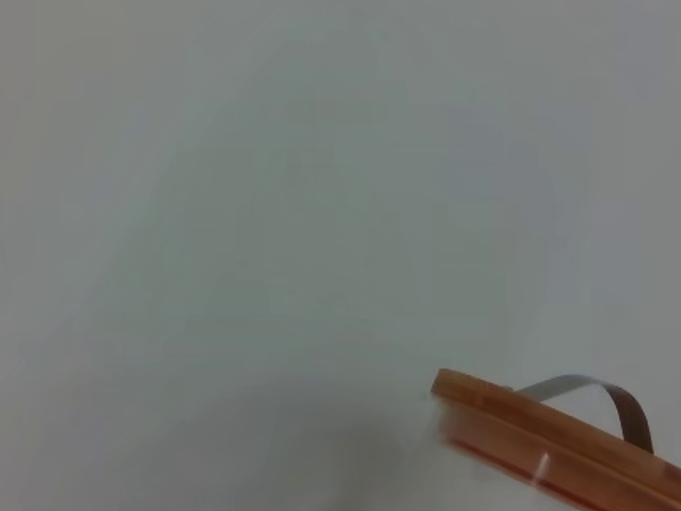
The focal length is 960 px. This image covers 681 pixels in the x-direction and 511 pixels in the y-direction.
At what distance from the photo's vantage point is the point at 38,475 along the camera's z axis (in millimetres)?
421

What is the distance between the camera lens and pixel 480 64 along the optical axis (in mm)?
549

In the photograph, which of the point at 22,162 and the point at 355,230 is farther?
the point at 355,230

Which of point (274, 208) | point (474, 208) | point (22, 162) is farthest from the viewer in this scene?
point (474, 208)

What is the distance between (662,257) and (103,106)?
39.2 cm

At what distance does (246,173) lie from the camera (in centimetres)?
46.5

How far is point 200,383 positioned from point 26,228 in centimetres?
11.9

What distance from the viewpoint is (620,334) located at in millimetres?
638

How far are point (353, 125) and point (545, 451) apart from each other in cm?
19.1

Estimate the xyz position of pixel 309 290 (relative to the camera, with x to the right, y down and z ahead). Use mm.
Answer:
(-16, 18, 498)

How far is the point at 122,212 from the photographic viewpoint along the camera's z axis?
1.397 feet

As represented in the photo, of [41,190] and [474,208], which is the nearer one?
[41,190]

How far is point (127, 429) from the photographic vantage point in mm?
445

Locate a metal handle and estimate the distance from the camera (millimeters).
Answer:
(635, 421), 462 millimeters

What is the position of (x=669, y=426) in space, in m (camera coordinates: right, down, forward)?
(0.220, 0.115, 0.667)

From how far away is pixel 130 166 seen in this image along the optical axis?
16.86 inches

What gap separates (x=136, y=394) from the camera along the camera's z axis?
0.444 m

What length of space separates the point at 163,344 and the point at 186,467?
67 millimetres
